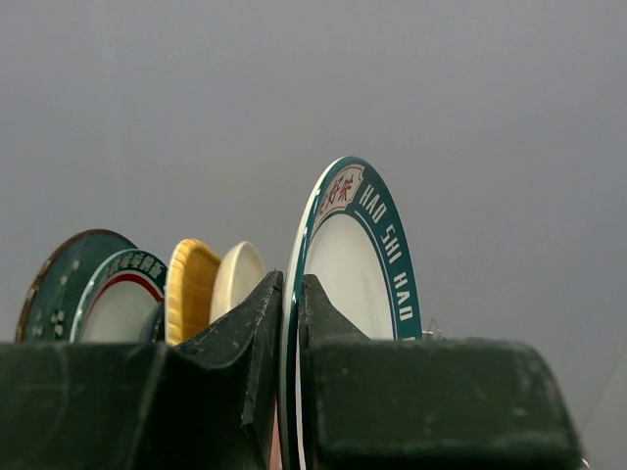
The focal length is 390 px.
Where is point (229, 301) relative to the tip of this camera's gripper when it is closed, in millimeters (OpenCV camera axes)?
(-44, 23, 98)

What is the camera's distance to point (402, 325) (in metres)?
0.270

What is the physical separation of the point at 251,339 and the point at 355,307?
0.159m

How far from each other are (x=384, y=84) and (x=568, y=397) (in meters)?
0.640

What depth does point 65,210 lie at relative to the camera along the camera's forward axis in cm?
50.9

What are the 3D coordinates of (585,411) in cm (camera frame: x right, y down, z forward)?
(51.3, 31.8, 69.9)

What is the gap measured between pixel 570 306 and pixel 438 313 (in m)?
0.213

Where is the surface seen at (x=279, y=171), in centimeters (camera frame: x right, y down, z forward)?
(-3.4, -8.7, 50.3)

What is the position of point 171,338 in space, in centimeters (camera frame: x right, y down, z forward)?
(-8.2, 6.1, 23.4)

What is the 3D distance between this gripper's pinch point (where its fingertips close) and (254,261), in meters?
0.204

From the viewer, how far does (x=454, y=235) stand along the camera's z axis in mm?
547

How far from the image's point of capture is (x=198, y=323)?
26.0cm

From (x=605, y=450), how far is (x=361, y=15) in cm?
81.2

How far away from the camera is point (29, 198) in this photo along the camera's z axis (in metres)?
0.501

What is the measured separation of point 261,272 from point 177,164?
20.8cm

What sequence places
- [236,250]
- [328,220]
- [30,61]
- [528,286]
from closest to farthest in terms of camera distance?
[328,220] < [236,250] < [30,61] < [528,286]

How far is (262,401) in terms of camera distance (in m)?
0.080

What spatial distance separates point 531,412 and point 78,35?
54.8 cm

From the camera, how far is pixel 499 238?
0.550 meters

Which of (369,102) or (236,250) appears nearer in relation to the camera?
(236,250)

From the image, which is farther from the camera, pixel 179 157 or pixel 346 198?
pixel 179 157

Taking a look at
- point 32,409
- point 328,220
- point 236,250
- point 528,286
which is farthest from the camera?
point 528,286

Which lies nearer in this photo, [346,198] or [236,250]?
[346,198]

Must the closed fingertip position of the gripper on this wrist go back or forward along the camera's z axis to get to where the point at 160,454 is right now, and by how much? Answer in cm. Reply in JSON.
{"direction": "back", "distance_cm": 11.3}

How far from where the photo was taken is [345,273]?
225 mm

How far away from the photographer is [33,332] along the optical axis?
23.2 cm

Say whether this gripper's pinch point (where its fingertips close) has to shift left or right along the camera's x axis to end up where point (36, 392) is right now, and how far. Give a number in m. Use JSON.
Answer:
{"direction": "left", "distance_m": 0.017}
